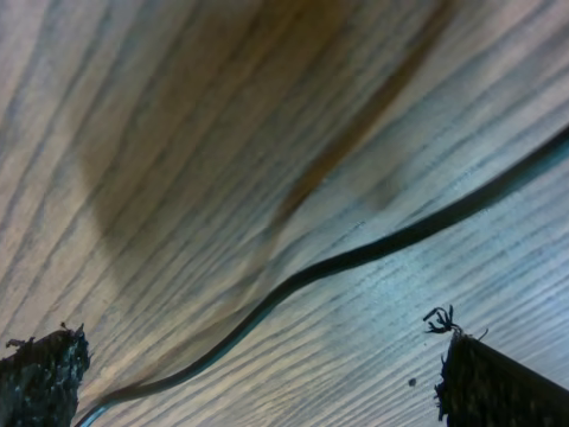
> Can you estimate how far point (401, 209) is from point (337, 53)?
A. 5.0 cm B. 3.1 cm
A
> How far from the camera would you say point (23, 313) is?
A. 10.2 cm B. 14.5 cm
B
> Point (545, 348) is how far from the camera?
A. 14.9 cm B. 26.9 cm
A
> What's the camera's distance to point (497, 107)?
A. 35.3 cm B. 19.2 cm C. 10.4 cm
C
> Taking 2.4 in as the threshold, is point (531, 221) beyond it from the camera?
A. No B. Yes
B
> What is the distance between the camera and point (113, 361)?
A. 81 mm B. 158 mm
B
